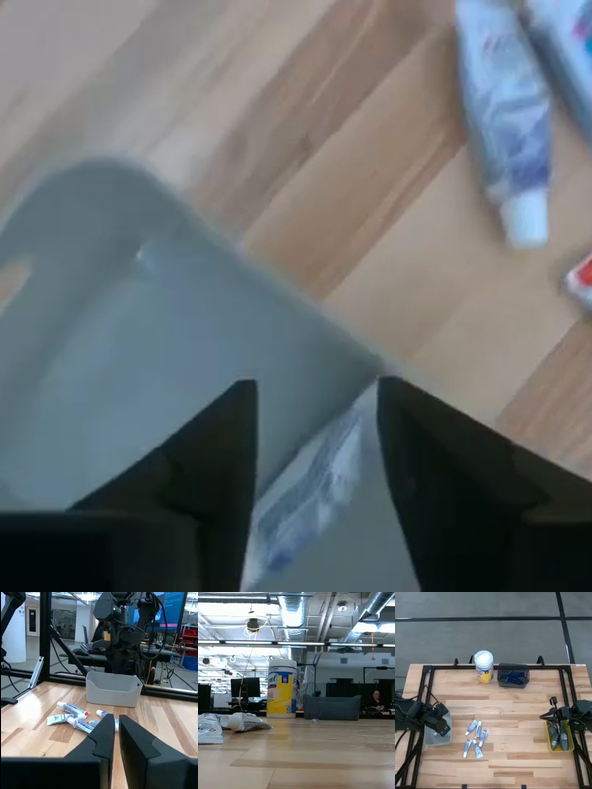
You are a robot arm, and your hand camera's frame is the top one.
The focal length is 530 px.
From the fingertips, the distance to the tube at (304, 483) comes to 4.5 in.
